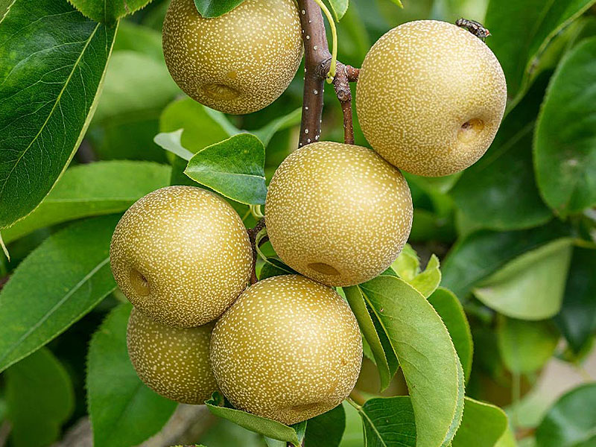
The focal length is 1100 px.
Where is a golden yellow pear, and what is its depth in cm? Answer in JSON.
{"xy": [430, 97], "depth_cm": 54.1}
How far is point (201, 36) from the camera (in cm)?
57.3
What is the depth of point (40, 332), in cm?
70.4
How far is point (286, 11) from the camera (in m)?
0.587
